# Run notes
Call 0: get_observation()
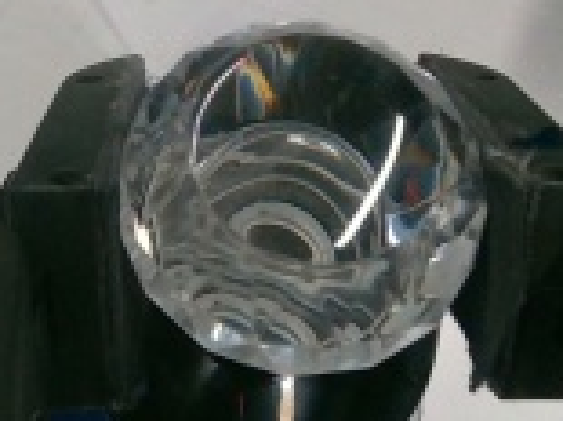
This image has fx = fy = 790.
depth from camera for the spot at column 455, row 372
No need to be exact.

0.21 m

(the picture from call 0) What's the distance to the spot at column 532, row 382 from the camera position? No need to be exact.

0.09 m

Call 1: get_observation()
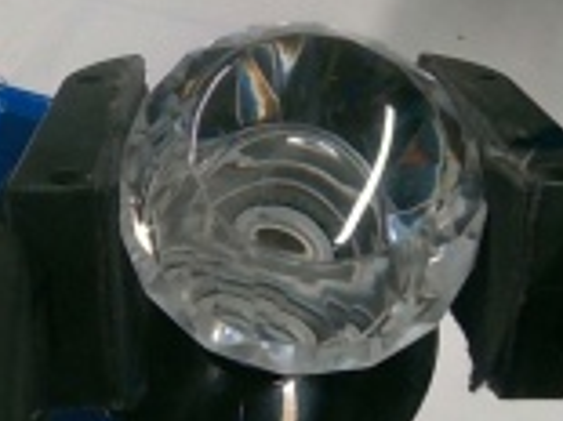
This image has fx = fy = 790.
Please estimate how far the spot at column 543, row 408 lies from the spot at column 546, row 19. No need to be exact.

0.14 m

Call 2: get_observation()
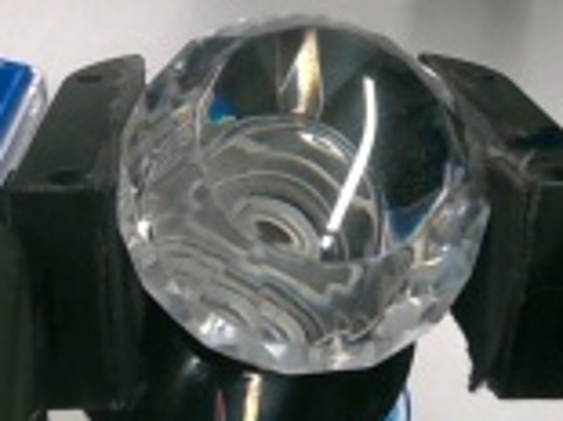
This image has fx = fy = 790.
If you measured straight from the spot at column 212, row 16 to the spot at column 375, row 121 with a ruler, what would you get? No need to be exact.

0.18 m

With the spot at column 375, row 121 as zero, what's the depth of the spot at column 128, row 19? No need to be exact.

0.16 m

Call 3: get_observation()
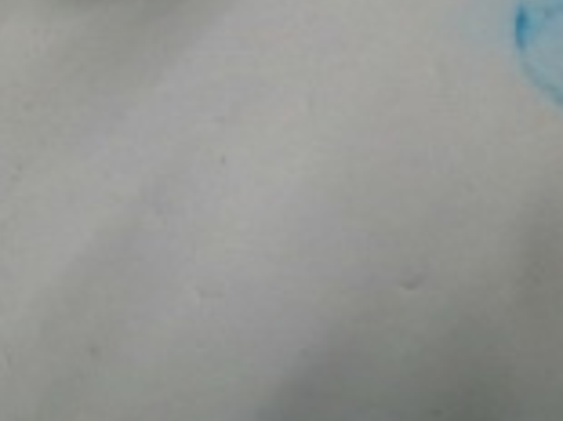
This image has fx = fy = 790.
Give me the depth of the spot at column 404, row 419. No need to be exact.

0.12 m

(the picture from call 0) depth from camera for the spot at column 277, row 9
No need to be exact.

0.28 m

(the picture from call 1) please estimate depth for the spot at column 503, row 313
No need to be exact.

0.09 m

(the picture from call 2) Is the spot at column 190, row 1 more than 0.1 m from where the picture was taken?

yes

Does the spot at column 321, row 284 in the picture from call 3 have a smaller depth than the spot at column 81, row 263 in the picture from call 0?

no

